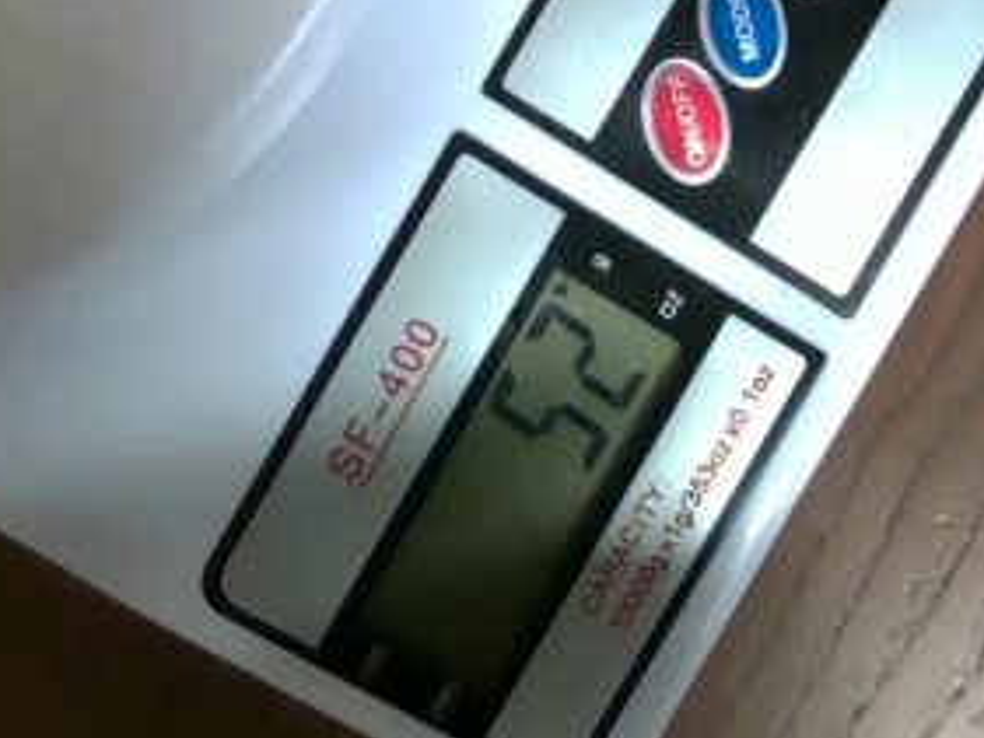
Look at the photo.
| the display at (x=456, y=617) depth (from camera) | 15 cm |
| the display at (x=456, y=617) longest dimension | 5 cm |
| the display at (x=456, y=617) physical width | 2 cm |
